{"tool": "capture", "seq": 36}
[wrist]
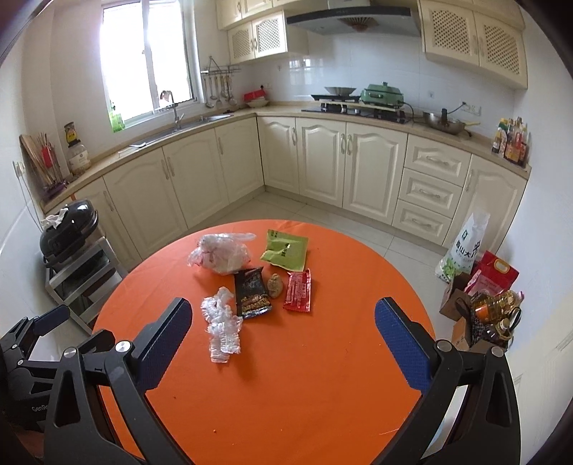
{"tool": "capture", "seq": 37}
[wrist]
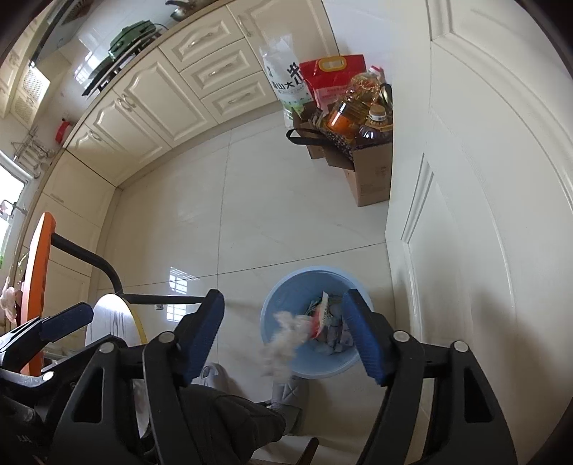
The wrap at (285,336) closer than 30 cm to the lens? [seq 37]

No.

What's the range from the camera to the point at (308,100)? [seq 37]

86.1 cm.

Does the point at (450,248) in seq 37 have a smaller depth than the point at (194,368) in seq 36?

Yes.

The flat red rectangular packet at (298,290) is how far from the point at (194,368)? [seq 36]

19.2 cm.

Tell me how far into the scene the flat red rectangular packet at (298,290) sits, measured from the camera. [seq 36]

33.0 cm.

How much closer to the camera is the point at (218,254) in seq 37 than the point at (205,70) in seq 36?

67.8 cm.

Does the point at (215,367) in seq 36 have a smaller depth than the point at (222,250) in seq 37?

Yes.

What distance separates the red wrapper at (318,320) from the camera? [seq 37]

62.6 cm.

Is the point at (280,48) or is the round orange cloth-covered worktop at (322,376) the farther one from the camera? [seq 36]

The point at (280,48).

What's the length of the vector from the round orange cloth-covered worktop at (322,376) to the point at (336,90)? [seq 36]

166.0 cm.

